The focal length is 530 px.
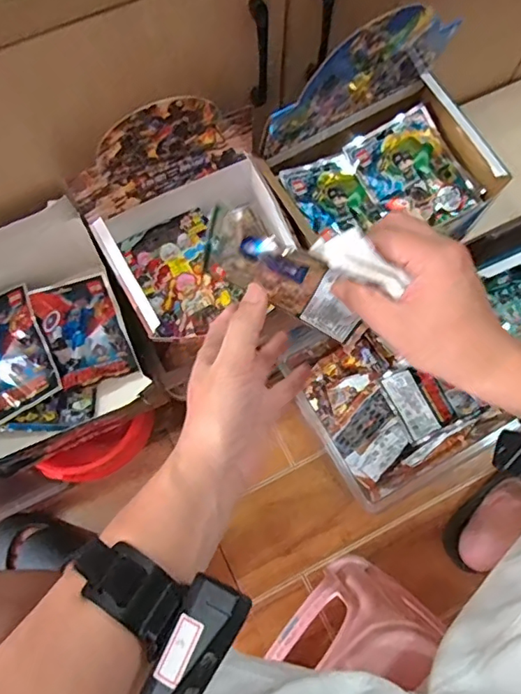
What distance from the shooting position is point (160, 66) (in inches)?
20.00

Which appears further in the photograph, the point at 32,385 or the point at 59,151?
the point at 32,385

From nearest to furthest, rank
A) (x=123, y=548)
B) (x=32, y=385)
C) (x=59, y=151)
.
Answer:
(x=123, y=548) → (x=59, y=151) → (x=32, y=385)

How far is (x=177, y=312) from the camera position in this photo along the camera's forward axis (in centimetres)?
64.0

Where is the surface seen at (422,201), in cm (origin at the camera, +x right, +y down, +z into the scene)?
(20.6, -18.4, 67.3)

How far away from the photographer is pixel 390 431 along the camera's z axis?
0.81 m

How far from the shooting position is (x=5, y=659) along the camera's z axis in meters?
0.28

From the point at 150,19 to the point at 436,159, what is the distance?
39.0 cm

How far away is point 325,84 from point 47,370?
450mm

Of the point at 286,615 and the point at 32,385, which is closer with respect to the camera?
the point at 32,385

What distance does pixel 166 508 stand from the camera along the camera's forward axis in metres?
0.33

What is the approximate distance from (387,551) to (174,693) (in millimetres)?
632

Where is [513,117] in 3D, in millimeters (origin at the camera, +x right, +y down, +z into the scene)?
(363, -329, 762)

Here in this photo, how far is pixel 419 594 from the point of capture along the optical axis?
0.80 metres

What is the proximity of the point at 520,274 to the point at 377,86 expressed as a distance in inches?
16.47

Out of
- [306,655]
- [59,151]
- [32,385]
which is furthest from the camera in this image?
[306,655]

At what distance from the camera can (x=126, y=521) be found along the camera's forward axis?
1.077ft

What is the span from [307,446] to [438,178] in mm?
451

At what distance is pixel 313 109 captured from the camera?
56.9cm

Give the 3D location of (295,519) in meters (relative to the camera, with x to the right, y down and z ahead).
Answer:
(0.056, 0.275, 0.845)

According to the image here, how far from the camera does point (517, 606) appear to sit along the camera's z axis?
46.8 centimetres

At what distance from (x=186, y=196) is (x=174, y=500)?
0.45 meters

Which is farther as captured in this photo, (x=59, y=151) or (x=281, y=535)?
(x=281, y=535)
